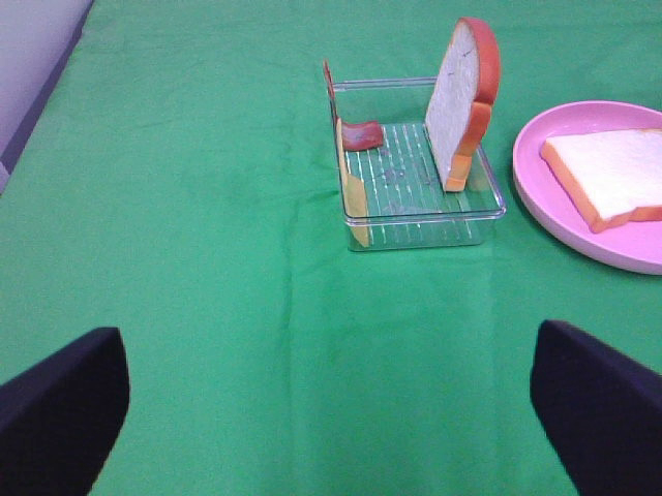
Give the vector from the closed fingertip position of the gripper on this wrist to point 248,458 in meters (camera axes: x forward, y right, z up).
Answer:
(0.216, -0.052, -0.121)

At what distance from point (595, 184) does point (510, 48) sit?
0.277 meters

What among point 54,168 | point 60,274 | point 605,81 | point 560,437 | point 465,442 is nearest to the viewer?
point 560,437

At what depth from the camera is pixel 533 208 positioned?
455 mm

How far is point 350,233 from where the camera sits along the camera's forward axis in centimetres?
43.3

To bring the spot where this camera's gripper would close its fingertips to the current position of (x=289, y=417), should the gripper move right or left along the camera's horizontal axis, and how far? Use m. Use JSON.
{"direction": "left", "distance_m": 0.027}

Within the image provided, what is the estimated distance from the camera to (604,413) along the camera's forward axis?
95 mm

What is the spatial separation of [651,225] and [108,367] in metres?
0.479

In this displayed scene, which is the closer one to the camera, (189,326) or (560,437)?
(560,437)

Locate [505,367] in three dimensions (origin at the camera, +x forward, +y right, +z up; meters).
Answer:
(0.378, 0.130, -0.105)

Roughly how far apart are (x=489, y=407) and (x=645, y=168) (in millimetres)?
274

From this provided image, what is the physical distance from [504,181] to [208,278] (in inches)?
11.67

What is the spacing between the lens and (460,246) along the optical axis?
0.450m

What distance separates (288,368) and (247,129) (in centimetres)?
27.9

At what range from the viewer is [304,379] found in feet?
1.216

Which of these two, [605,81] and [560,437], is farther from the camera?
[605,81]

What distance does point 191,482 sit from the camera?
32.7cm

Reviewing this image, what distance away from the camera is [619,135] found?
50.5 centimetres

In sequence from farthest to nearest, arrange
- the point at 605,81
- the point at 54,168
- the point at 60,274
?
the point at 605,81
the point at 54,168
the point at 60,274

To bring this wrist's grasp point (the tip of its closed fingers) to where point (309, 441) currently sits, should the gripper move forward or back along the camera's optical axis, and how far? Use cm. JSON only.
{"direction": "forward", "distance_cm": 22.2}

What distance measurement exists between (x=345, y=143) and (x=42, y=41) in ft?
1.325

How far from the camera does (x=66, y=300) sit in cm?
41.3

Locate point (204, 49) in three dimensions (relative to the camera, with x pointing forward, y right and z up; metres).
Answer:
(0.654, -0.159, 0.225)

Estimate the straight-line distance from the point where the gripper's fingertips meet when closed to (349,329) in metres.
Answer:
0.281

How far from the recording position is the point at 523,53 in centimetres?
65.0

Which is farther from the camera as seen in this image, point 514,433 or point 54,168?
point 54,168

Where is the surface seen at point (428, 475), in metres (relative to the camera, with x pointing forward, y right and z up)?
(0.330, 0.064, -0.161)
